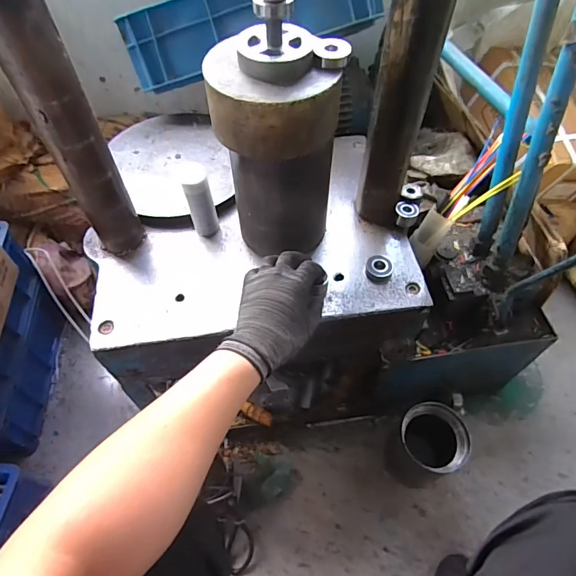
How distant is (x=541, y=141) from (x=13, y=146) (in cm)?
109.1

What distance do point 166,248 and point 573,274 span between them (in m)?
0.99

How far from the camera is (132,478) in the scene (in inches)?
12.94

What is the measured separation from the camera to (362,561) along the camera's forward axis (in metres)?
0.78

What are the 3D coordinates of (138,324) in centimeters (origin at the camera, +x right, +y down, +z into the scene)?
(-20.0, 4.9, 55.6)

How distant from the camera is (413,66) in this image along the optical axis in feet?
1.51

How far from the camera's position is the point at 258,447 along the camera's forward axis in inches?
34.94

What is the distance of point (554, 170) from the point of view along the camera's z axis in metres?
0.90

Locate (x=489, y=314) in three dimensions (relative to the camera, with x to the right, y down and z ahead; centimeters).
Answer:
(33.5, 4.4, 69.2)

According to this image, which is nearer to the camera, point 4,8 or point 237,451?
point 4,8

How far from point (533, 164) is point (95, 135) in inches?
21.47

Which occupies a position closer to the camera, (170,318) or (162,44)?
(170,318)

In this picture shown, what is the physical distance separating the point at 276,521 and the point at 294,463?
11.4 centimetres

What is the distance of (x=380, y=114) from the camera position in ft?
1.71

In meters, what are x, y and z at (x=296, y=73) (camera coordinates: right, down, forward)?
(0.008, -0.217, 0.421)

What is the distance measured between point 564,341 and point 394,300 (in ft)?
2.30

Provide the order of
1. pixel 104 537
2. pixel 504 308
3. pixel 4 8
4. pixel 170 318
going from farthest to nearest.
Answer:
pixel 504 308, pixel 170 318, pixel 4 8, pixel 104 537

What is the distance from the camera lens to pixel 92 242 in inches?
25.16

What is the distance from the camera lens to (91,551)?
29.6 centimetres

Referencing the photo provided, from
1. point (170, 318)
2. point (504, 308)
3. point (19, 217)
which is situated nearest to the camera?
point (170, 318)

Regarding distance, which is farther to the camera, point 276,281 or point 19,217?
point 19,217

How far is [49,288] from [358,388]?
2.474 feet

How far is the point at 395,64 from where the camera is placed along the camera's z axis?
46.2 centimetres
